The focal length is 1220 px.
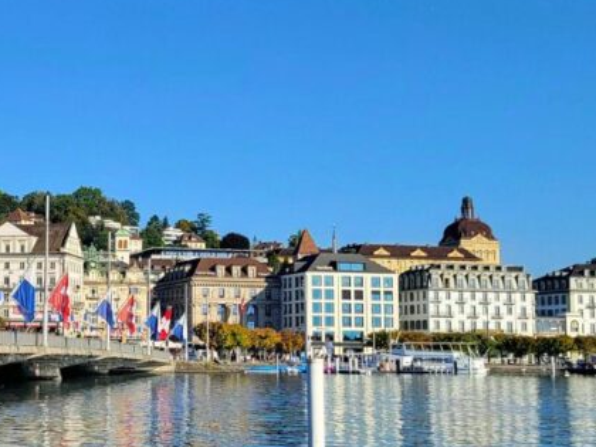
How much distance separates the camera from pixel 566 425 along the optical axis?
68.6 m

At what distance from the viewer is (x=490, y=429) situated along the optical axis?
64.4 meters

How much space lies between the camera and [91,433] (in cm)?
5646

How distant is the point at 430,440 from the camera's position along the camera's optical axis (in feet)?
184

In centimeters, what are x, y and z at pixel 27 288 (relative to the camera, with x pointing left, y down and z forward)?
(1690, 411, 7509)

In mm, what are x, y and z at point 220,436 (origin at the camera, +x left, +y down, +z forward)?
(3603, 9927, 56679)

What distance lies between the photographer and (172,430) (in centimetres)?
5931

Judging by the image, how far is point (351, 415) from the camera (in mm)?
73857

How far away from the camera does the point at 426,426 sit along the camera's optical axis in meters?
65.3

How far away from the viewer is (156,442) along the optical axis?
52.7 metres

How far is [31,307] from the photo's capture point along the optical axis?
244ft

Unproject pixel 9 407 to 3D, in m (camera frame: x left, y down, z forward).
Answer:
(17.99, 11.55, 74.64)
